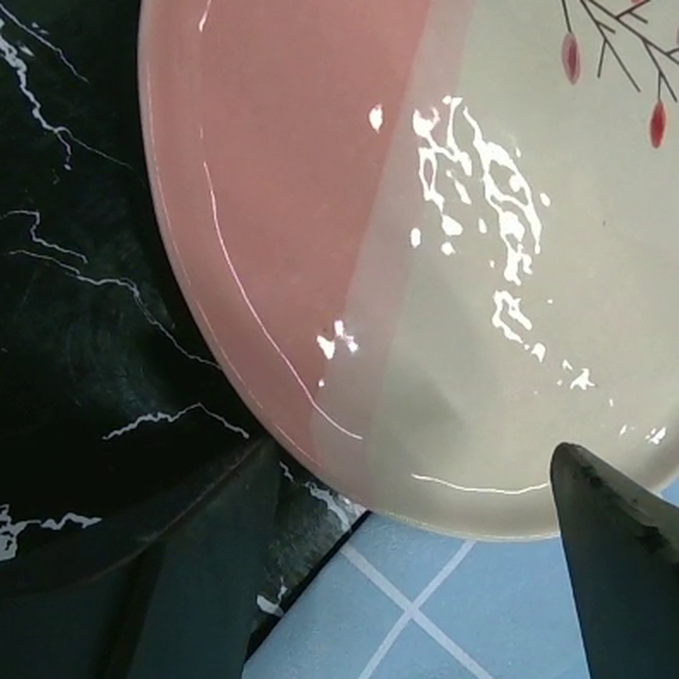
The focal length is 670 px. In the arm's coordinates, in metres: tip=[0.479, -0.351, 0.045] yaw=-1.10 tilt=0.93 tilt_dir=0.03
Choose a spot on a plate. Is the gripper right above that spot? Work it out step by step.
Plate: at (484, 201)
Going straight down, the gripper lands at: (379, 446)
Offset right in the image ≈ 0.028 m
Offset up in the image ≈ 0.061 m
Image right, in the arm's axes = (cos(yaw), sin(yaw)) = (cos(-1.10), sin(-1.10)) = (0.454, -0.891)
Image up, in the arm's axes = (-sin(yaw), cos(yaw)) = (0.891, 0.454)
Move = offset right * image right + offset up * image up = 0.028 * (0.454, -0.891) + 0.061 * (0.891, 0.454) = (0.067, 0.003) m
New position = tip + move = (0.479, -0.351) + (0.067, 0.003) = (0.546, -0.348) m
Length of the move = sqrt(0.067^2 + 0.003^2) = 0.067 m
Lined up (within 0.02 m)? 0.067 >= 0.02, so no
